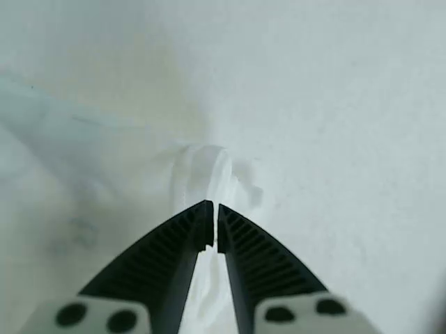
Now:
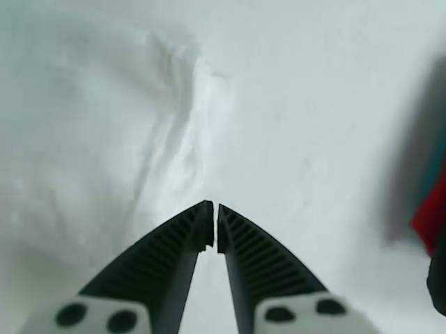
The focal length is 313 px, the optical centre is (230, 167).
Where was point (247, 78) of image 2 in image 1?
[299, 208]
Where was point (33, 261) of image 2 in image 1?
out of view
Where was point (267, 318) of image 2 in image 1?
on the gripper
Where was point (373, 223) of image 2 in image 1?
out of view
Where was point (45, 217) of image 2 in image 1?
hidden
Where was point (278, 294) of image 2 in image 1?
on the gripper
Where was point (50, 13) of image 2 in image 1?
[113, 119]
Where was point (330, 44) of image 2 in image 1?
[386, 189]
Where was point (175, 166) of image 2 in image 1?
[212, 286]
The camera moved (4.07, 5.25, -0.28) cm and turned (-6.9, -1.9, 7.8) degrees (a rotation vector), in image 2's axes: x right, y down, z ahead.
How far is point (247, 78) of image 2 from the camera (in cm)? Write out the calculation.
Same point in image 1: (299, 208)
Lens distortion: small
With the camera's turn undone = (299, 208) rotated by (6.9, 1.9, -7.8) degrees = (312, 160)
Disparity in y = 160 - 78 = 82 px
Pixels from centre = 160 - 167 = -7 px
Depth = (focal length × move down - pixels from centre × move ahead) / disparity = (313 × 5.25 - (-7) × (-0.28)) / 82 = (1643.25 - 1.96) / 82 = 1641.29 / 82 = 20.0 cm
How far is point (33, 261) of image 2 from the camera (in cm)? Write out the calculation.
Same point in image 1: out of view, so can't triangulate
Estimated depth ≈ 22.6 cm
